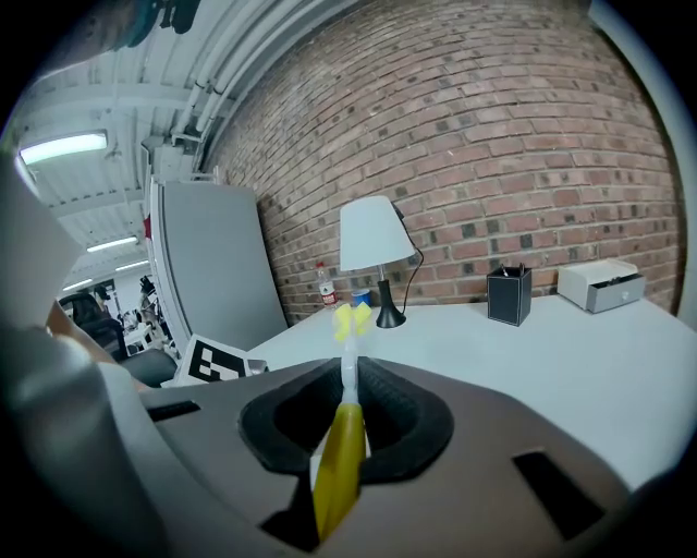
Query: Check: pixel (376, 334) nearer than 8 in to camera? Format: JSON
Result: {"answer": false}
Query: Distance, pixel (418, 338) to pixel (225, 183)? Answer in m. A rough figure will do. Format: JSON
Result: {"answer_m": 1.76}
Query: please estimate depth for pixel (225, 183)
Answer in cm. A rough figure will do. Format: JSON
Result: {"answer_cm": 113}
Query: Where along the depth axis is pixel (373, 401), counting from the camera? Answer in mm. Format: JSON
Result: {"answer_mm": 82}
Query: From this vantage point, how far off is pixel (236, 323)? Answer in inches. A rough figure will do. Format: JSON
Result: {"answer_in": 27}
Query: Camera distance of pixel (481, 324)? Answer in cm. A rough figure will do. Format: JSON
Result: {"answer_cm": 34}
